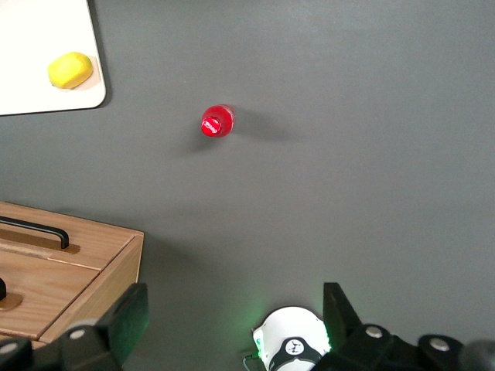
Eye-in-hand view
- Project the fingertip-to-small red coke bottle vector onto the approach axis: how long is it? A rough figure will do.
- 12 in
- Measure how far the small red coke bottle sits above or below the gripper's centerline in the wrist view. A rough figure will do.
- 5 in up
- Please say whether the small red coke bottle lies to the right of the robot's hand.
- no
